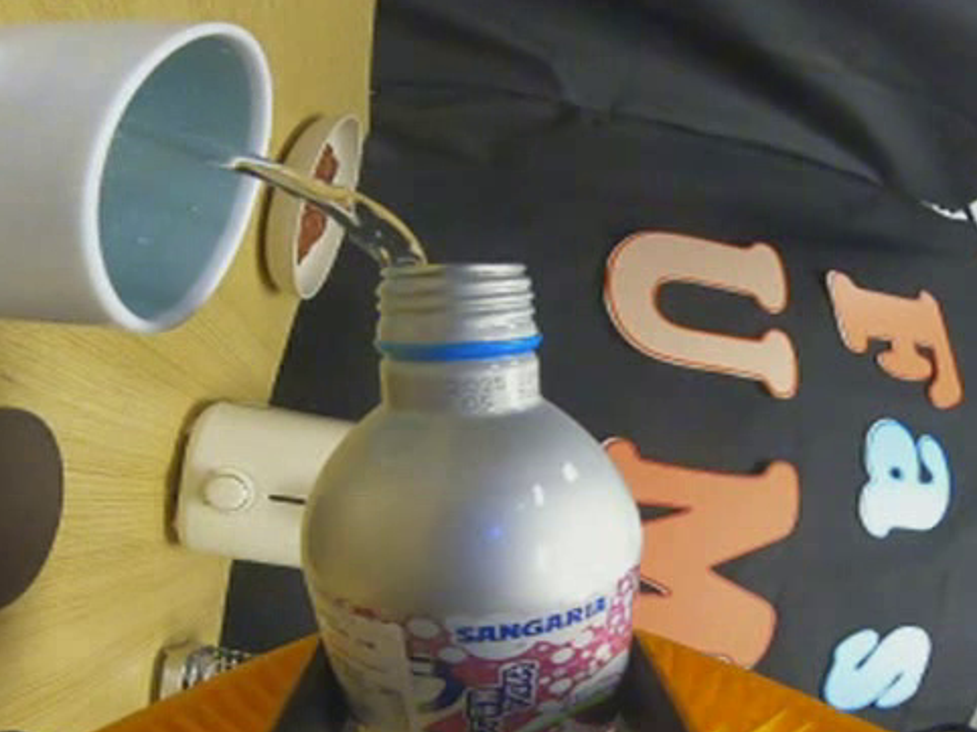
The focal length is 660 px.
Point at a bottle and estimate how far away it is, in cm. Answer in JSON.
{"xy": [469, 520], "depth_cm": 10.2}
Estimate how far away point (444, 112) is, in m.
0.910
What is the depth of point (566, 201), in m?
0.921
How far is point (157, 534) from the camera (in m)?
0.422
